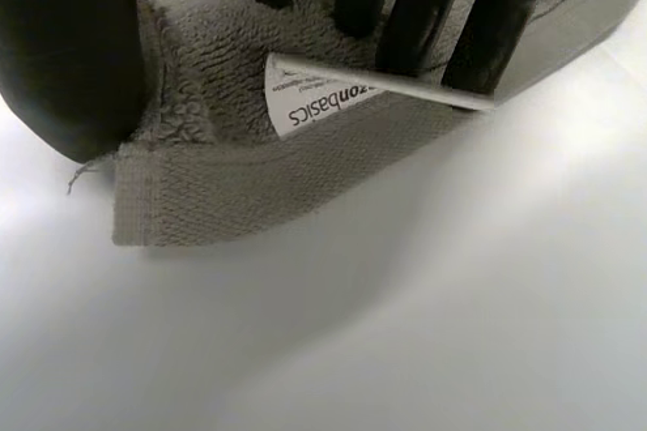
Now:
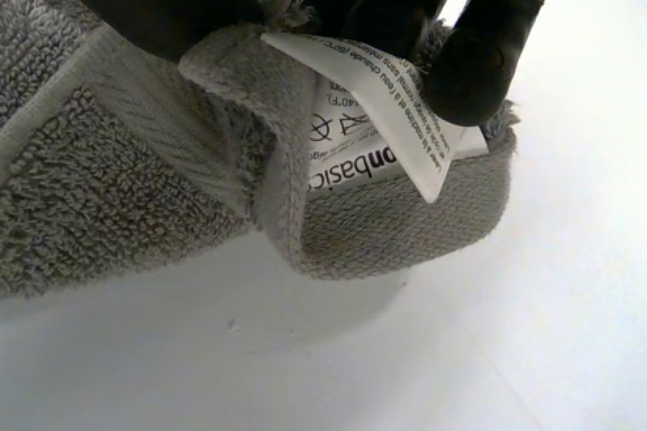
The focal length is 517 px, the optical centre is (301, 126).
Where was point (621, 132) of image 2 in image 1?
out of view
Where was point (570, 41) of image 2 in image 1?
out of view
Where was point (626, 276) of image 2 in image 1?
out of view
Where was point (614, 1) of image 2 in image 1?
out of view
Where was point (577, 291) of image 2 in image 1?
out of view
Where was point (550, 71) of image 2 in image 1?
out of view
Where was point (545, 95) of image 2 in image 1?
out of view
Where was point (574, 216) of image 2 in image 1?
out of view
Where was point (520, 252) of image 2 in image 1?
out of view
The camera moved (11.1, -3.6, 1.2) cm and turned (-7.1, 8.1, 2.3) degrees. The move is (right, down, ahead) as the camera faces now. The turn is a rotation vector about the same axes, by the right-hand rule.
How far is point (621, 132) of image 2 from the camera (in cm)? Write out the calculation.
Match in image 1: out of view, so can't triangulate
Depth by eye ≈ 27.8 cm
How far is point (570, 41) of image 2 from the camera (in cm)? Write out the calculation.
Match in image 1: out of view, so can't triangulate
Depth by eye ≈ 31.0 cm
